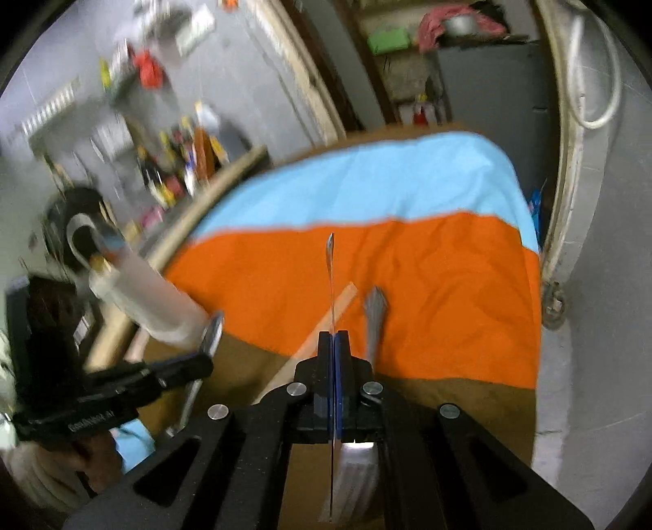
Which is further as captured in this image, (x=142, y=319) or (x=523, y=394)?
(x=142, y=319)

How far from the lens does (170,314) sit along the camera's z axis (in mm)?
239

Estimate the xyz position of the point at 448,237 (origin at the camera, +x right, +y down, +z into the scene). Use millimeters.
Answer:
(108, -33, 204)

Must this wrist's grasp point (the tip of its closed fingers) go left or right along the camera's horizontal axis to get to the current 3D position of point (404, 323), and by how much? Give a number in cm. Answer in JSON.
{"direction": "right", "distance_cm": 5.6}

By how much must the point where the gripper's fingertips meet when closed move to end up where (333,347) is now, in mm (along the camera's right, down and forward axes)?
(2, -4, -20)

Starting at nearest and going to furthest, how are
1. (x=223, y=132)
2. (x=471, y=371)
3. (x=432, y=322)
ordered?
(x=471, y=371) → (x=432, y=322) → (x=223, y=132)

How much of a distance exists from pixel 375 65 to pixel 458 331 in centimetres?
184.6

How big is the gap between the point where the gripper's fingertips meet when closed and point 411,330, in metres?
0.07

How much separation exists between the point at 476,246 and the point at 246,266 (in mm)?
255

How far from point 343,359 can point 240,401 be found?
0.456ft

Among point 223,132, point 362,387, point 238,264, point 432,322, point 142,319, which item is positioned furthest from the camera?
point 223,132

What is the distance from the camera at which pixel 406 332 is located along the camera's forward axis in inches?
6.80

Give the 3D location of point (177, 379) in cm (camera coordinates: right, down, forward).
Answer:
(-9.9, 6.9, 13.3)

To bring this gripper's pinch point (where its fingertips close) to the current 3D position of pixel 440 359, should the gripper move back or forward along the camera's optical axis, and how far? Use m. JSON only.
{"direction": "forward", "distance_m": 0.019}

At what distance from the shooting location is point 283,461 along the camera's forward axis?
5.4 centimetres

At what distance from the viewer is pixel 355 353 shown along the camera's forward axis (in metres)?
0.18

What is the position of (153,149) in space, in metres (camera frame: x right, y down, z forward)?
(-0.761, -0.546, 0.797)

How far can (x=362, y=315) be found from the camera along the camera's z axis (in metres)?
0.20

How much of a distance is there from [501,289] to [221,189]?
0.67 metres

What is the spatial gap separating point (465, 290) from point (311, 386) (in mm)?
143

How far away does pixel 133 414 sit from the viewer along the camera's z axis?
0.306 ft

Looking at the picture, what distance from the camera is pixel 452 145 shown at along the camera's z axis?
0.26 metres

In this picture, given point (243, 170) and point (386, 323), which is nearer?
point (386, 323)

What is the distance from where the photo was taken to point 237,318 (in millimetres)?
253

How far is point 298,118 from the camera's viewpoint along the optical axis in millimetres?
624

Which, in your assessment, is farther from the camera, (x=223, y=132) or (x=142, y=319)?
(x=223, y=132)

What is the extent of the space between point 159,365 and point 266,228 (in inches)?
9.20
